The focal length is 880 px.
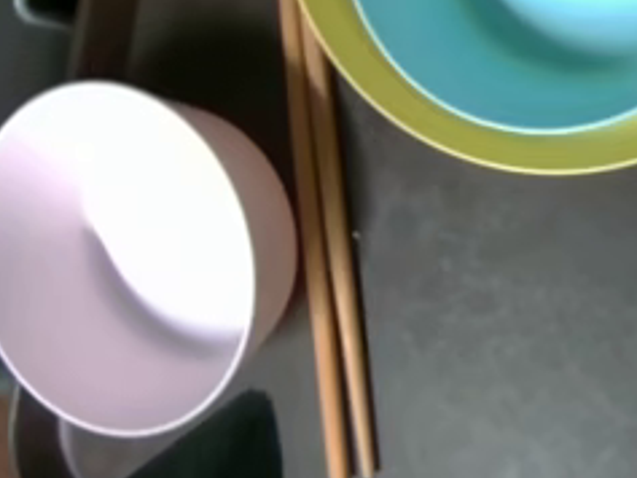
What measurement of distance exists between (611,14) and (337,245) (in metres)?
0.126

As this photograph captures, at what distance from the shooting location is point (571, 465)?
29.4 centimetres

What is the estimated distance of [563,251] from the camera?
0.922 feet

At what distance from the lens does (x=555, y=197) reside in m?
0.279

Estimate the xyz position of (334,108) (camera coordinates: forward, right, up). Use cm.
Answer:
(31.0, 0.6, 4.6)

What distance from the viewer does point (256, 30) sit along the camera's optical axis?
1.060 ft

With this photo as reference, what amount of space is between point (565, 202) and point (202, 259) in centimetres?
14.3

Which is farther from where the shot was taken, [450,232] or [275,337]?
[275,337]

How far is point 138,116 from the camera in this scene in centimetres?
31.1

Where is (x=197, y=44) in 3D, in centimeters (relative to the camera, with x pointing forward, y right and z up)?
(33.7, -4.3, 7.3)

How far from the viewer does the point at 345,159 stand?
315 millimetres

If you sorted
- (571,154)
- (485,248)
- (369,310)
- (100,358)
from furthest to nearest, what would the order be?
1. (100,358)
2. (369,310)
3. (485,248)
4. (571,154)

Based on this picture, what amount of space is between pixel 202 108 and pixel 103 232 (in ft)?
0.208

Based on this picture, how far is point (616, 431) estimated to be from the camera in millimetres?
283

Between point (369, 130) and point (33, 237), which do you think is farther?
point (33, 237)

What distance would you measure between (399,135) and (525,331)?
0.263 feet

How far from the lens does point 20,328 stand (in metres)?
0.343

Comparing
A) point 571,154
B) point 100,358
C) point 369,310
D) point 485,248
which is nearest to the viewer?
point 571,154

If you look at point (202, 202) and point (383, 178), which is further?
point (202, 202)

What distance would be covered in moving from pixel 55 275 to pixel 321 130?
11.5 centimetres

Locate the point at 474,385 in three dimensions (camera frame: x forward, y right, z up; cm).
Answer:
(30.7, 5.5, -5.1)

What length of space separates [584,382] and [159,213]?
17.1 cm

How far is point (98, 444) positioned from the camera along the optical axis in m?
0.398
